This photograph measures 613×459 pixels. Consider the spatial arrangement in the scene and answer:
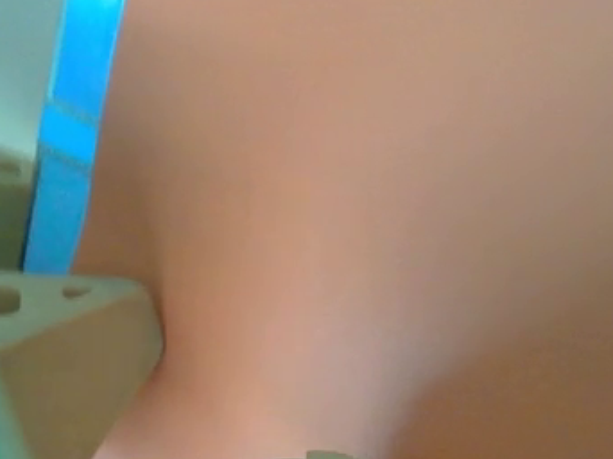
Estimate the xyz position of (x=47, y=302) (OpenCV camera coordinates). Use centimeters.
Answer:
(-4.1, 1.2, 11.2)

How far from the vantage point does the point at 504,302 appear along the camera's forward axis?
91 mm

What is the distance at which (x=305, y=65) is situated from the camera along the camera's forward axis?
10.6cm

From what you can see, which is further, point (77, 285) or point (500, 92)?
point (77, 285)

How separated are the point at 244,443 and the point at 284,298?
0.027 meters

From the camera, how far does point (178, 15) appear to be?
0.394 feet

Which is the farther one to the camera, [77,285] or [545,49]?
[77,285]

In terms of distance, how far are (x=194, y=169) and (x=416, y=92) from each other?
0.042 m

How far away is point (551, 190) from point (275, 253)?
44 millimetres

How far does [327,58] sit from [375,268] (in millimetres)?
31

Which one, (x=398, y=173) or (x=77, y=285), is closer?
(x=398, y=173)

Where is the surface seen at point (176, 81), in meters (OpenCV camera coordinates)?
(-0.022, -0.025, 0.121)

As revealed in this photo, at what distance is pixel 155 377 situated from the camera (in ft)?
0.433

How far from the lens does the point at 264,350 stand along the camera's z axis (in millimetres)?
114

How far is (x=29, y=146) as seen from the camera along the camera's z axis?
0.915 ft

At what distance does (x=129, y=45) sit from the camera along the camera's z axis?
0.127 m

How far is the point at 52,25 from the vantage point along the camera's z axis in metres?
0.265

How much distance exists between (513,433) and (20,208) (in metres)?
0.125

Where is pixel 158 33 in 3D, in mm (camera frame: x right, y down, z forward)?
(-26, -34, 123)

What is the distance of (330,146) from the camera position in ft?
0.343
